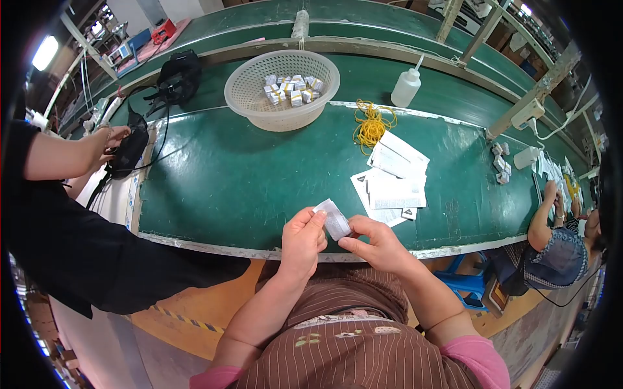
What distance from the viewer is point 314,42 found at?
0.515 m

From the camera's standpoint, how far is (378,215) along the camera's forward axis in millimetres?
438

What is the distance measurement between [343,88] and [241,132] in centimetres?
33.1

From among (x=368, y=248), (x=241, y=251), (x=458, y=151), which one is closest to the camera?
(x=368, y=248)

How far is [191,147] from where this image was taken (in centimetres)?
49.0

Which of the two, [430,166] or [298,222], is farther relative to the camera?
[430,166]

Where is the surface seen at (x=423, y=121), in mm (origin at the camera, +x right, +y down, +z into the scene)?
(338, -230, 496)

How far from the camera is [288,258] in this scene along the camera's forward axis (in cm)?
28.7

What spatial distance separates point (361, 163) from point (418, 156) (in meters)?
0.161

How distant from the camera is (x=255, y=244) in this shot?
1.412ft

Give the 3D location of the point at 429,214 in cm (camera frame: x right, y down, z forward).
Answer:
(29.8, 4.1, 43.5)

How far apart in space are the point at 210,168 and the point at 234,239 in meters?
0.197

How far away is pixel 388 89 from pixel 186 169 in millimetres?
653

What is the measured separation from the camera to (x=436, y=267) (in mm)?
1091

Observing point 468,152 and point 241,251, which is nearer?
point 241,251

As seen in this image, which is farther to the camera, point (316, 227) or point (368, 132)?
point (368, 132)

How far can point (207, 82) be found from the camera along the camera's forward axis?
21.26 inches

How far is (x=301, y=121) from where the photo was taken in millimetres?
468

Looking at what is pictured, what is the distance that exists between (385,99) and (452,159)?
27.2cm

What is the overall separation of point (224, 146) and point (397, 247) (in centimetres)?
47.0

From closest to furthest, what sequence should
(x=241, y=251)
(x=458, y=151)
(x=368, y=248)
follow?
(x=368, y=248), (x=241, y=251), (x=458, y=151)

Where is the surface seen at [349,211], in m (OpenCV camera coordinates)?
(0.089, 0.031, 0.444)

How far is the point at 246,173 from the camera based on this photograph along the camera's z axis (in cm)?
46.8
